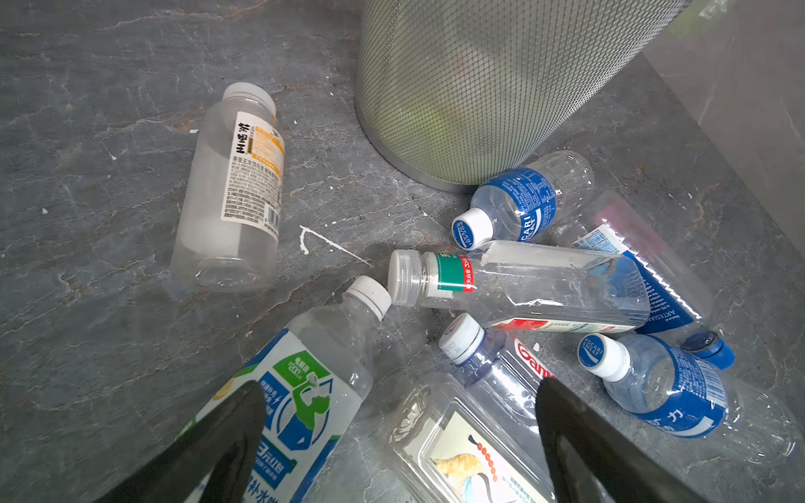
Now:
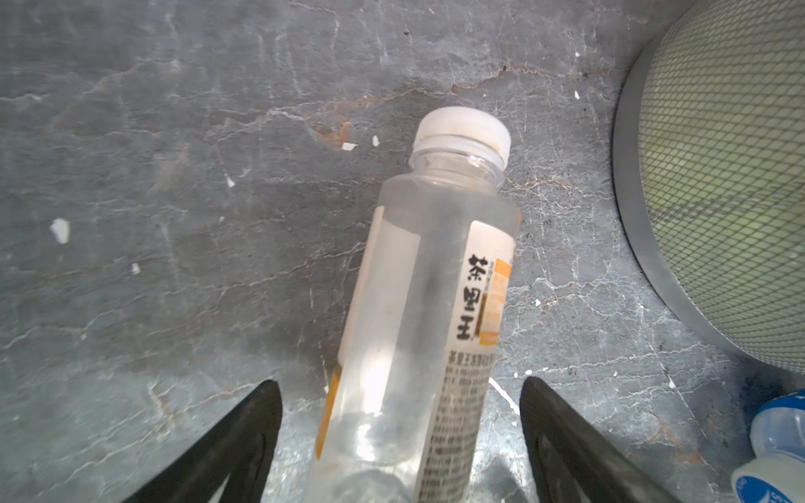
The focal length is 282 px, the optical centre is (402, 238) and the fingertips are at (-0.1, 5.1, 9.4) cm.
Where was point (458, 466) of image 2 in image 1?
[248, 204]
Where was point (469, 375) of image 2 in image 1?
[248, 168]
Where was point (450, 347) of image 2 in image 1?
[233, 155]
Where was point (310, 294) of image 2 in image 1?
[177, 205]
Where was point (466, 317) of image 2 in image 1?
[241, 144]
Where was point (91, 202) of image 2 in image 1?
[8, 180]
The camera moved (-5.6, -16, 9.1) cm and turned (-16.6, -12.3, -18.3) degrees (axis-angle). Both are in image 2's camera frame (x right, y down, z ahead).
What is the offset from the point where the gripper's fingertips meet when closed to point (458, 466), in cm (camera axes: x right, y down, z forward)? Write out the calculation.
Same point in image 1: (248, 204)
Lens distortion: small
With the camera's turn undone = (248, 204) rotated by (16.6, 12.3, 18.3) degrees = (339, 84)
Disparity in y = 84 - 466 = -382 px
Pixels from centre = 84 - 238 = -154 px
Depth = (focal length * move down - pixels from centre * move ahead) / disparity = (282 * (-16) - (-154) * 9.1) / (-382) = (-4512 - (-1401.4)) / (-382) = -3110.6 / (-382) = 8.1 cm
Right of the camera: about 1.6 cm
Down from the camera: about 6.2 cm
From the fingertips = (right, down, depth) - fingertips = (1.6, 6.2, 8.1) - (-0.1, 5.1, 9.4) = (1.7, 1.1, -1.3) cm
Would the fingertips close on that exact spot? yes
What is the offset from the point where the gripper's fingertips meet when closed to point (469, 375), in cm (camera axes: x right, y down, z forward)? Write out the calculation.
Same point in image 1: (248, 168)
Lens distortion: small
With the camera's turn undone = (248, 168) rotated by (16.6, 12.3, 18.3) degrees = (347, 43)
Disparity in y = 43 - 375 = -332 px
Pixels from centre = 43 - 238 = -195 px
Depth = (focal length * move down - pixels from centre * move ahead) / disparity = (282 * (-16) - (-195) * 9.1) / (-332) = (-4512 - (-1774.5)) / (-332) = -2737.5 / (-332) = 8.2 cm
Right of the camera: about 2.0 cm
Down from the camera: about 3.8 cm
From the fingertips = (right, down, depth) - fingertips = (2.0, 3.8, 8.2) - (-0.1, 5.1, 9.4) = (2.1, -1.3, -1.2) cm
Would the fingertips close on that exact spot? maybe
